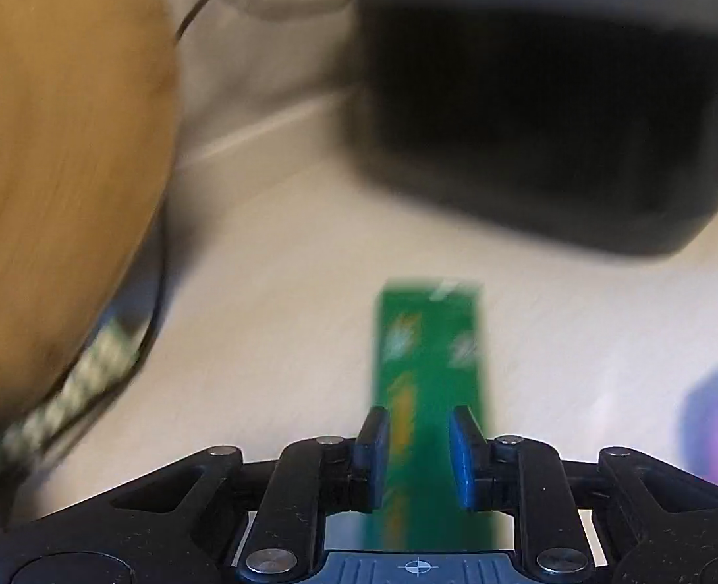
Say the depth of point x=475, y=289.
Answer: ~0.306 metres
Looking at this photo, what's the depth of point x=97, y=130?
Answer: ~0.248 metres
What's the depth to point x=279, y=303?
Answer: ~0.326 metres
camera to point x=257, y=232 distance pls
Answer: ~0.411 metres
i need the depth for point x=143, y=153
Answer: ~0.264 metres
Out of point x=666, y=327 and point x=410, y=179, which one is the farther away?
Answer: Point x=410, y=179
